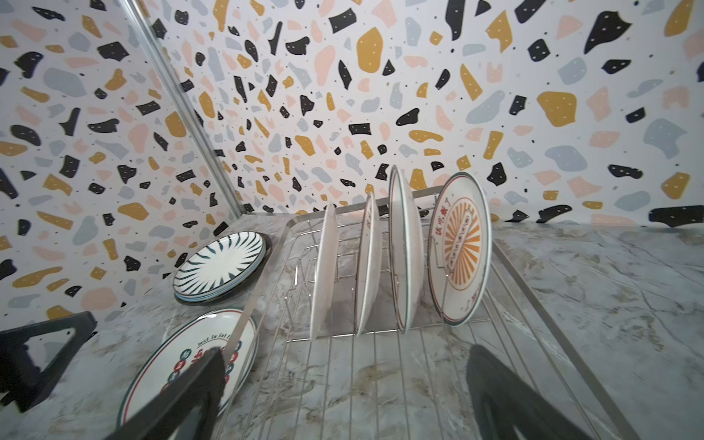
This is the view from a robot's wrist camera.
Input: Which vertical image direction should the gripper follow to line up with the dish rack @ [380, 384]?
1: up
2: down
Output: 2
Input: Is the frontmost plate @ [460, 228] to be moved right or left in the image to line up with the gripper, which stays still?
1: right
2: left
Output: 2
Input: Picture the gripper moving 300 mm forward the way it points: would its fingertips end up past the frontmost plate @ [460, 228]?
1: Yes
2: No
Output: 1
Input: What should the robot do to move the frontmost plate @ [460, 228] to where the dish rack @ [380, 384] is? Give the distances along the camera's left/right, up/down and forward/back.
1: left 112 mm, down 179 mm, back 26 mm
2: right 112 mm, up 179 mm, back 26 mm
3: left 112 mm, up 179 mm, back 26 mm
4: right 112 mm, down 179 mm, back 26 mm
Output: 1
